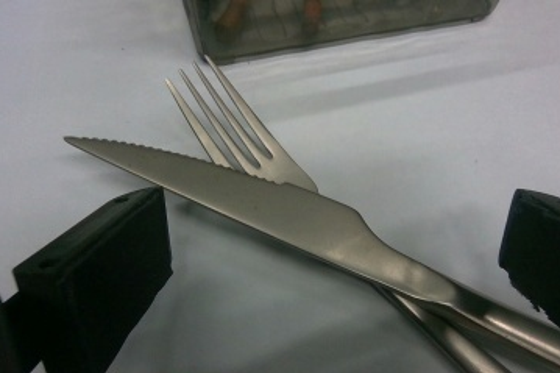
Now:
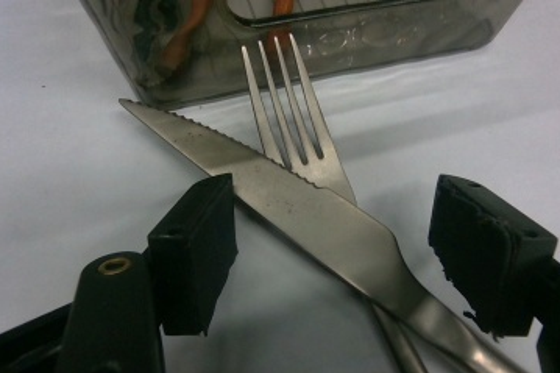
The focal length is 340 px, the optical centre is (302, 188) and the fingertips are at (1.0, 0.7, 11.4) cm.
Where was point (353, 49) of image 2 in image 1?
[372, 16]
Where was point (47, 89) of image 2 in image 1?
[125, 51]
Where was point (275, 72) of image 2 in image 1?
[310, 34]
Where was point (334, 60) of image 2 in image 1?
[356, 26]
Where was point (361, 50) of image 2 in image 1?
[378, 17]
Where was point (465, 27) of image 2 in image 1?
[465, 0]
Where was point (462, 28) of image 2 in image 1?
[463, 1]
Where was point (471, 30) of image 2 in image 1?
[471, 3]
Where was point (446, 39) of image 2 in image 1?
[450, 10]
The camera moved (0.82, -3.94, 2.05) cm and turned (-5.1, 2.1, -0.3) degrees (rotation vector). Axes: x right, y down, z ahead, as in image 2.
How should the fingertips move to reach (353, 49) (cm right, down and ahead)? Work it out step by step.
Same point in image 1: (372, 16)
Lens distortion: small
Corrected for the turn = (372, 16) rotated by (5.1, -2.1, 0.3) degrees = (363, -22)
Disparity in y = -22 - 49 = -71 px
Pixels from centre = -22 - 188 = -210 px
Depth = (focal length * move down - pixels from centre * move ahead) / disparity = (340 * (-3.94) - (-210) * 2.05) / (-71) = (-1339.6 - (-430.5)) / (-71) = -909.1 / (-71) = 12.8 cm
Right of the camera = (x - centre x) * depth / focal length = (353 - 302) * 12.8 / 340 = 1.9 cm
Down from the camera = (y - centre y) * depth / focal length = (49 - 188) * 12.8 / 340 = -5.2 cm
Offset = (right, down, depth) - fingertips = (1.9, -5.2, 12.8) - (1.0, 0.7, 11.4) = (0.9, -5.9, 1.4) cm
Between the fingers? no
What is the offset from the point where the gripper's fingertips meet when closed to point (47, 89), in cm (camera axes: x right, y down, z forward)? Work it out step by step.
Same point in image 1: (125, 51)
Lens distortion: small
Corrected for the turn = (125, 51) rotated by (5.1, -2.1, 0.3) degrees = (102, 10)
Disparity in y = 10 - 89 = -79 px
Pixels from centre = 10 - 188 = -178 px
Depth = (focal length * move down - pixels from centre * move ahead) / disparity = (340 * (-3.94) - (-178) * 2.05) / (-79) = (-1339.6 - (-364.9)) / (-79) = -974.7 / (-79) = 12.3 cm
Right of the camera ~ -9.4 cm
Down from the camera ~ -3.6 cm
Offset = (right, down, depth) - fingertips = (-9.4, -3.6, 12.3) - (1.0, 0.7, 11.4) = (-10.4, -4.3, 0.9) cm
Between the fingers? no
